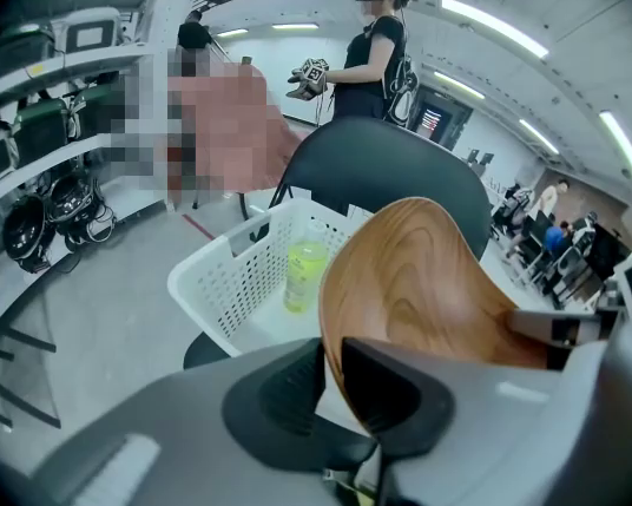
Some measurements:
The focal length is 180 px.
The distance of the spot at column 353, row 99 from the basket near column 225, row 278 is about 93.7 centimetres.
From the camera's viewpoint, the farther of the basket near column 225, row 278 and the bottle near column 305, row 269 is the bottle.
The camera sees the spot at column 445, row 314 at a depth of 16.4 centimetres.
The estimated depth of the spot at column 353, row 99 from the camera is 67.7 centimetres.
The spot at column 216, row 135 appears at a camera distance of 66.2 centimetres.
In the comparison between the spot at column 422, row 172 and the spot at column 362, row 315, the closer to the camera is the spot at column 362, row 315.
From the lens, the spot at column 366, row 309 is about 15.3 centimetres away.
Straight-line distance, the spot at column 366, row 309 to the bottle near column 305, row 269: 12.8 centimetres.
